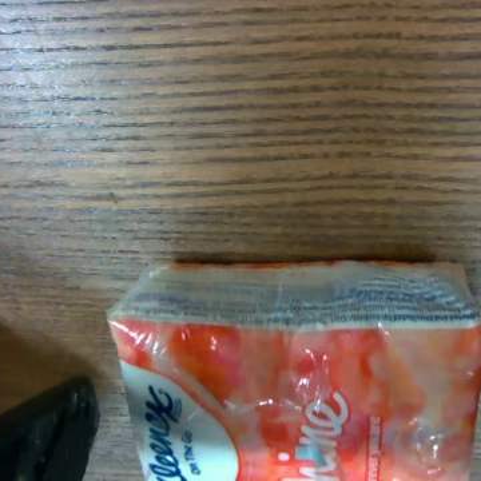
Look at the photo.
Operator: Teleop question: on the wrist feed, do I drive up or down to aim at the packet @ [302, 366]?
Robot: up
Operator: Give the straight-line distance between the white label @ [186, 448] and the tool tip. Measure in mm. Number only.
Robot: 26
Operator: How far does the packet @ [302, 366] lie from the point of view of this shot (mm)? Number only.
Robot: 79
